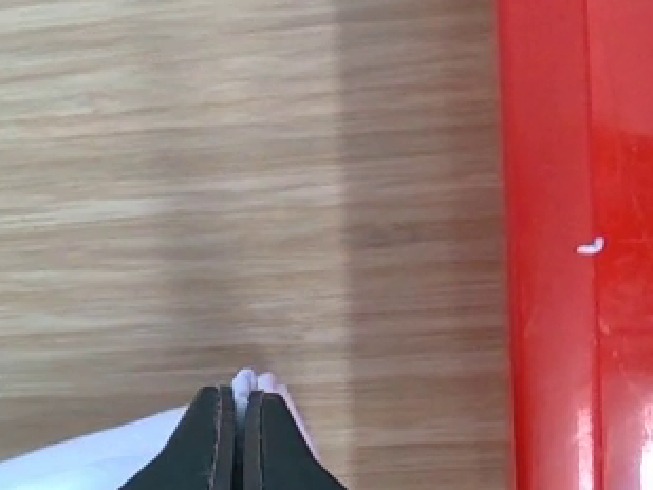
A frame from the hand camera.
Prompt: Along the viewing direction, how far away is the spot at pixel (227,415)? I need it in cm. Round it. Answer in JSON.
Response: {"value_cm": 13}

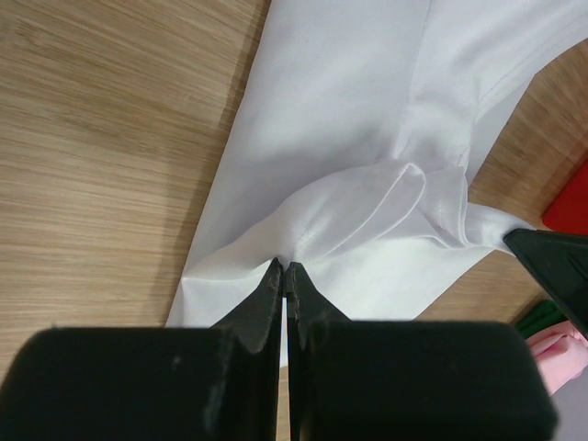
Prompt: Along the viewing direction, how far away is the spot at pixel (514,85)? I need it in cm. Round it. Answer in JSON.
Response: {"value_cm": 24}

